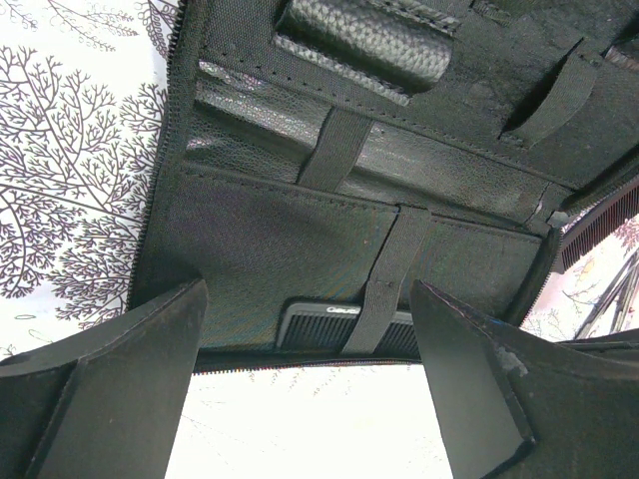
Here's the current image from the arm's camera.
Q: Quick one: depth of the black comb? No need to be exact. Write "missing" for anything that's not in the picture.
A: 0.19 m
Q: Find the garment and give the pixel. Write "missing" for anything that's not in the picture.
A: missing
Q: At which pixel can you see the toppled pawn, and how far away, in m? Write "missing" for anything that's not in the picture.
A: missing
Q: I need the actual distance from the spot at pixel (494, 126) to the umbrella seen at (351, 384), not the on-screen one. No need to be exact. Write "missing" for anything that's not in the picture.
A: missing
